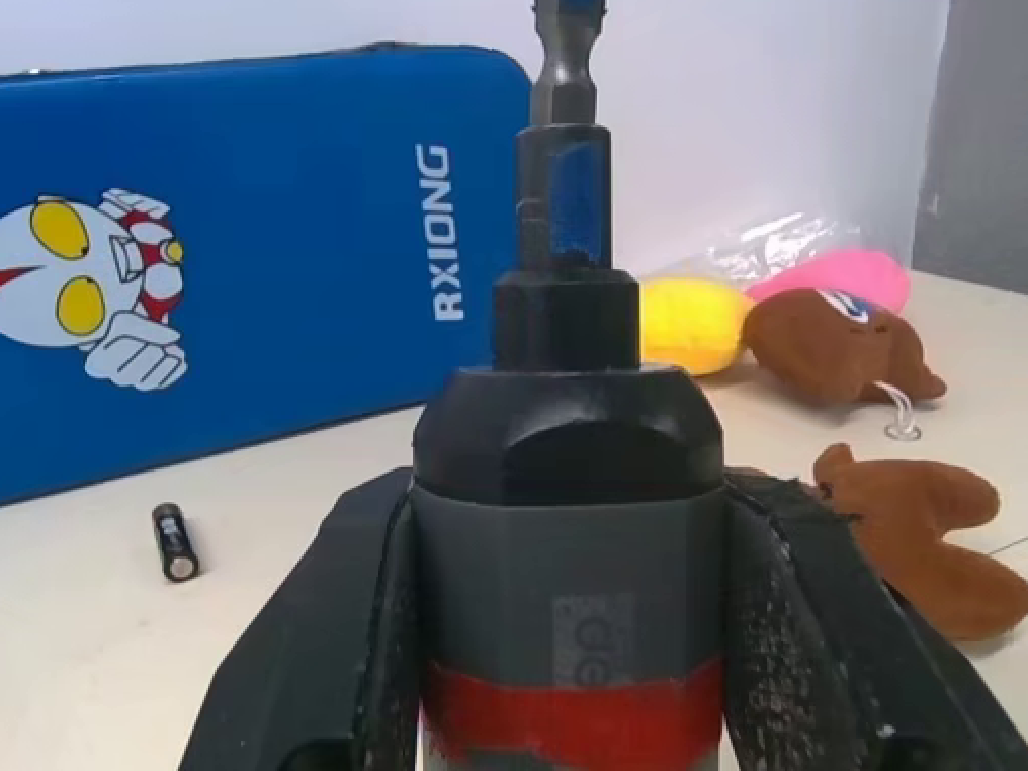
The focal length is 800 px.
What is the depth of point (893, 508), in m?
0.26
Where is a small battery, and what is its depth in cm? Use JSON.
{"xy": [179, 557], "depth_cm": 32.1}
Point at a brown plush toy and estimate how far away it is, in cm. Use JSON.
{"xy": [899, 504], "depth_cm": 25.7}
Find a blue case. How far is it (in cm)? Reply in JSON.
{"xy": [142, 268], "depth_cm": 38.4}
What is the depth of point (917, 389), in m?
0.42
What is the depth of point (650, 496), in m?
0.08
